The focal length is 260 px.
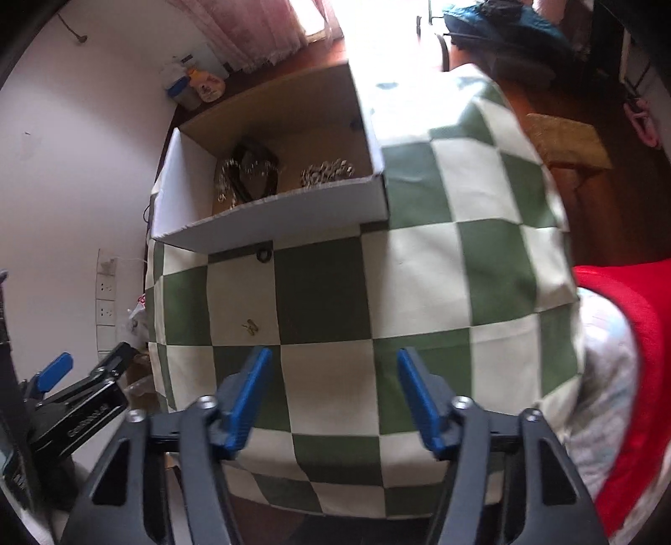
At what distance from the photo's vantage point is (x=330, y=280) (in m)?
0.201

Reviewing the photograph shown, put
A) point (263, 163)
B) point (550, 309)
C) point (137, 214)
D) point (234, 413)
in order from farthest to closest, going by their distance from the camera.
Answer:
1. point (137, 214)
2. point (263, 163)
3. point (550, 309)
4. point (234, 413)

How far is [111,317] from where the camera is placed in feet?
2.139

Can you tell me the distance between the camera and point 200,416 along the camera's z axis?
0.065 m

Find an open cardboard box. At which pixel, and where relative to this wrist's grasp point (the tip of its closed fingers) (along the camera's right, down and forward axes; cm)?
(269, 222), offset (-4.7, -8.0, 4.6)

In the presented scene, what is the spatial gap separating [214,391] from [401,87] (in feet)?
1.329

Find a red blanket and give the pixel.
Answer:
(654, 370)

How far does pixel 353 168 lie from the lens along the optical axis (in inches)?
7.96

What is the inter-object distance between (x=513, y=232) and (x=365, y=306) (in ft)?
0.461

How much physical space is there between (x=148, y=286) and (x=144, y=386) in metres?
0.574

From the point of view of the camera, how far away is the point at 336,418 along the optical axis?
188mm

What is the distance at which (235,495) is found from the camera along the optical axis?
256 mm

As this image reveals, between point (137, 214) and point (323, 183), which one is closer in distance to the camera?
point (323, 183)

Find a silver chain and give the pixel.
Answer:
(224, 180)

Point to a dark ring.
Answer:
(263, 254)

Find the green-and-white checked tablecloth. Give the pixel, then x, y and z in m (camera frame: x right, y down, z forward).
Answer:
[327,294], at (-0.005, 0.007, 0.200)

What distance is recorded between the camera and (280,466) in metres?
0.204

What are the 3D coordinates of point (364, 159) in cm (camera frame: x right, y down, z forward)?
(2.6, -10.8, 20.2)

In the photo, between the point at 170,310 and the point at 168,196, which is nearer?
the point at 168,196

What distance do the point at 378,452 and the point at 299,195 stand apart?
19.8 cm

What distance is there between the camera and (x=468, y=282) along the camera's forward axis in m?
0.173

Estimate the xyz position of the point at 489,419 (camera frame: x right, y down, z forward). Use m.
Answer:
(0.048, 0.041, 0.061)

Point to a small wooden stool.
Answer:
(562, 143)
